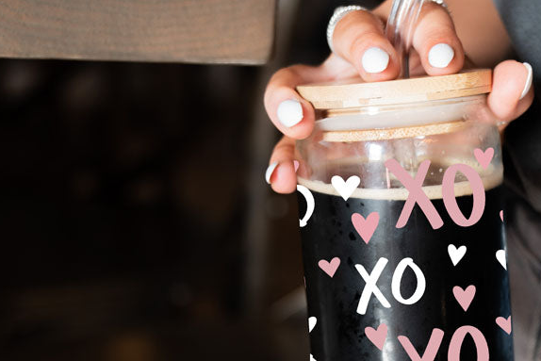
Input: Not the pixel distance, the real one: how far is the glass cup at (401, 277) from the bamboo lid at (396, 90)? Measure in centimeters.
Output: 6.9 cm
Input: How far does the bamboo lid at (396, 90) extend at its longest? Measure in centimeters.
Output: 6.5 cm
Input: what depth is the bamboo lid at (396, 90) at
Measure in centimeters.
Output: 52.2 cm
